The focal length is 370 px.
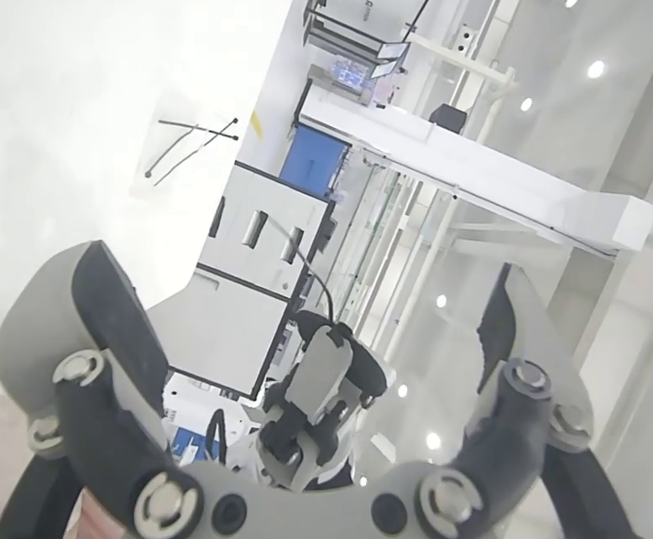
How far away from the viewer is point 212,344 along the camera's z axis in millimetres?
1254

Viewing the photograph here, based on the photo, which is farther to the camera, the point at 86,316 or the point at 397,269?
the point at 397,269

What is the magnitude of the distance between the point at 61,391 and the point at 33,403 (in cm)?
1.2

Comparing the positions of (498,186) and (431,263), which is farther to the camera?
(431,263)

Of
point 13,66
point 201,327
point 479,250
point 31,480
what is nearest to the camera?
point 31,480

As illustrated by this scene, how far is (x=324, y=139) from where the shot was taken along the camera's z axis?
129.77 inches

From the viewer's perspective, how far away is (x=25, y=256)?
0.687ft

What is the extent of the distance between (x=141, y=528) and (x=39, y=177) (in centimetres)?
20.5

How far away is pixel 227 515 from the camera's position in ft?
0.220

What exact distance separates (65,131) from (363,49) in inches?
115.90

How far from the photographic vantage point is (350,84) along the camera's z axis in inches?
118.27

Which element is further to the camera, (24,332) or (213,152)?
(213,152)

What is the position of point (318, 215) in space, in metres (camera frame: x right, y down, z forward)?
(-0.026, -0.169, 1.114)

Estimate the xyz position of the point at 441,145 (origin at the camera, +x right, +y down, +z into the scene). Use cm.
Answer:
(95.9, -106.0, 310.5)

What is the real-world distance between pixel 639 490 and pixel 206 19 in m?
4.084

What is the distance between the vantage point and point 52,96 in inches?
6.89

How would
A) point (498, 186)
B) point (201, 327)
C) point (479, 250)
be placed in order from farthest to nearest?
point (479, 250), point (498, 186), point (201, 327)

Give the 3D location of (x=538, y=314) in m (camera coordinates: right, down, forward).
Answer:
(0.053, 0.010, 0.099)

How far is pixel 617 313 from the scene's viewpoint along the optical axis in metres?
3.092

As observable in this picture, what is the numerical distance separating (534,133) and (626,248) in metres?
1.668

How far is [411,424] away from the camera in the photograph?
4.436m

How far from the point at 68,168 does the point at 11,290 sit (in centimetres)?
7.8

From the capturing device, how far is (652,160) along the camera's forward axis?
3354mm
